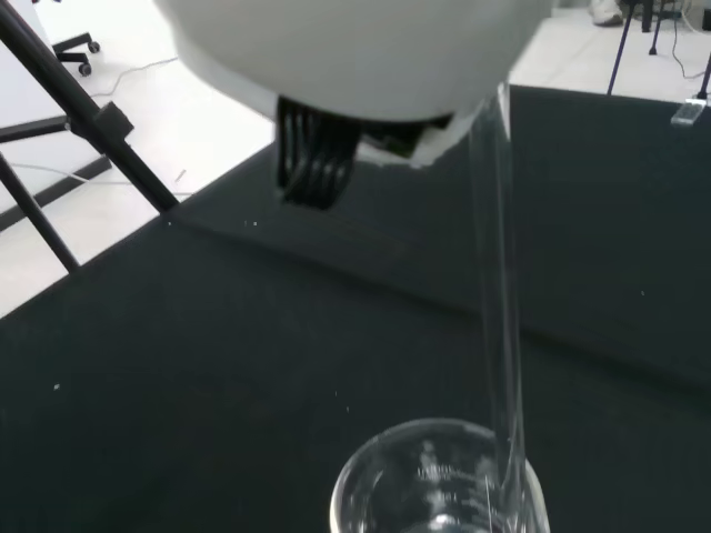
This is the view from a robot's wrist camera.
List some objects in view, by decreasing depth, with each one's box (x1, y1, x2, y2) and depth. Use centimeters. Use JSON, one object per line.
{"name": "office chair", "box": [52, 32, 101, 77], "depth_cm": 356.4}
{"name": "clear plastic piece", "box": [671, 99, 708, 128], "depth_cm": 59.7}
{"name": "clear glass beaker", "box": [330, 419, 549, 533], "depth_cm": 25.2}

